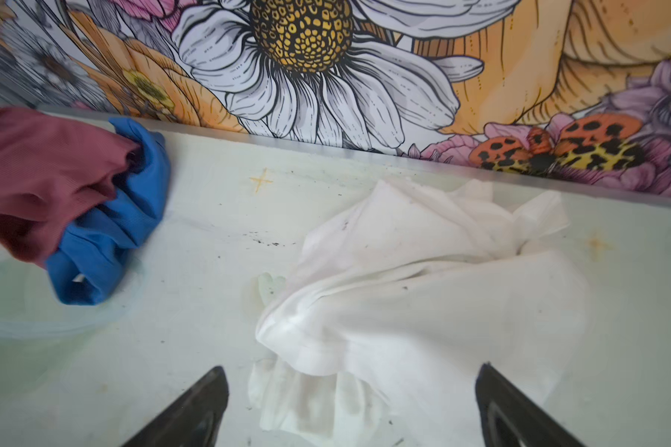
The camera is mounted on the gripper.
If you read the photo like a line of English text, does the red-pink garment at pixel (63, 157) come before or after the middle? Answer: Before
In a left-to-right scan of the image, is the red-pink garment at pixel (63, 157) met after or before the midpoint? Answer: Before
